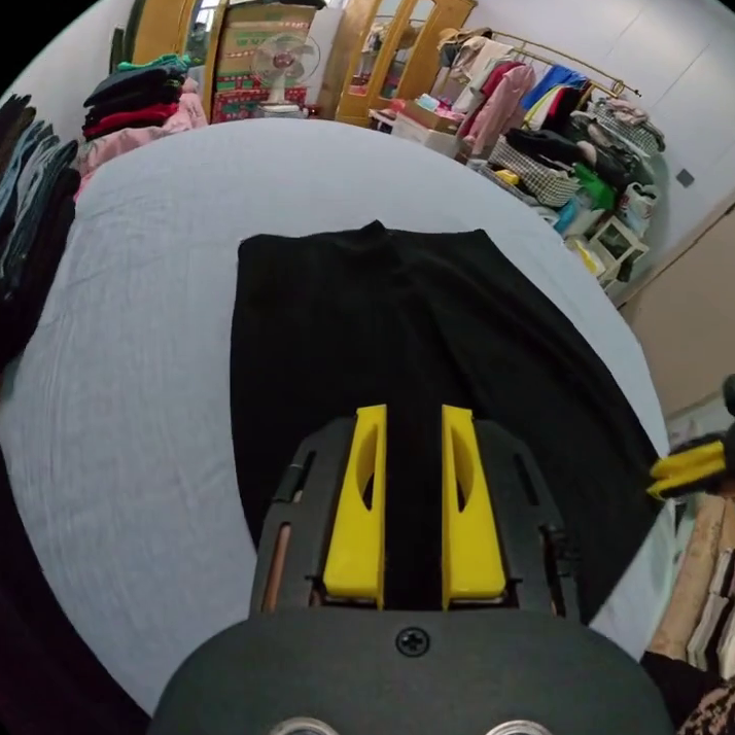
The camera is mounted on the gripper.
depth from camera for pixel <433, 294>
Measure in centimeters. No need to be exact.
34 centimeters
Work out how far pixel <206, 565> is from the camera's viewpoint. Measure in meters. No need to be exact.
0.17 meters
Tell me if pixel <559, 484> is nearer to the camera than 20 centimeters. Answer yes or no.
No
